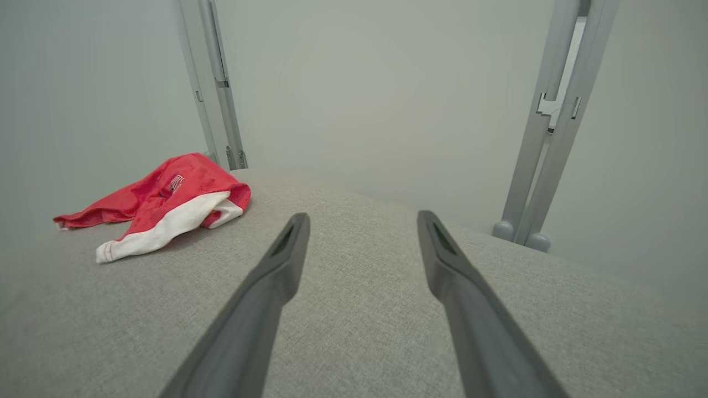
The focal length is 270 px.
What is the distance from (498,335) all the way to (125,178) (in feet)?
3.693

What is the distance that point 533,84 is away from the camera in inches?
18.55

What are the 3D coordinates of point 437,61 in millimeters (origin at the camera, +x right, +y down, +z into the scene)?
(172, -280, 556)

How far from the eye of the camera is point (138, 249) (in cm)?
28.7

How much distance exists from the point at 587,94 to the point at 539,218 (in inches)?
9.35

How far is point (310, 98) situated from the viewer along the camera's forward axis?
806mm

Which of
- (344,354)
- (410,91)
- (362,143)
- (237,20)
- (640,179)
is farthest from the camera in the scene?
(237,20)

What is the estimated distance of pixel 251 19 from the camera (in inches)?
32.72

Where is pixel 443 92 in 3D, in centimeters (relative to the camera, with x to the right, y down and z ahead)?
(18.9, -22.2, 57.0)

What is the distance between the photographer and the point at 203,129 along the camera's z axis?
40.18 inches

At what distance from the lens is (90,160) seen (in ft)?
2.592

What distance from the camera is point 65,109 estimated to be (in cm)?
71.4

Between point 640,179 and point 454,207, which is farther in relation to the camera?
point 454,207

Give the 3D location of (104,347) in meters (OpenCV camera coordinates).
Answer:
(-0.185, 0.112, 0.194)

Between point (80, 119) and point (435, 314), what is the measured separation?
104.9 centimetres

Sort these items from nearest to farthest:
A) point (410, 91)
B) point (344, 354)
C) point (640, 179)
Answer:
point (344, 354)
point (640, 179)
point (410, 91)

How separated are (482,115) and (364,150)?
31.3cm

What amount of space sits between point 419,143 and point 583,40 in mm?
334

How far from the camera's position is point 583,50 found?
16.20 inches

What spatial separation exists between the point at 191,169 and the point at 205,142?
0.777 metres

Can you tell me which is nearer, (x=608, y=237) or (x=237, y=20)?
(x=608, y=237)

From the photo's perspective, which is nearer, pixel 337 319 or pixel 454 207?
pixel 337 319

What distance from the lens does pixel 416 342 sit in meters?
0.191
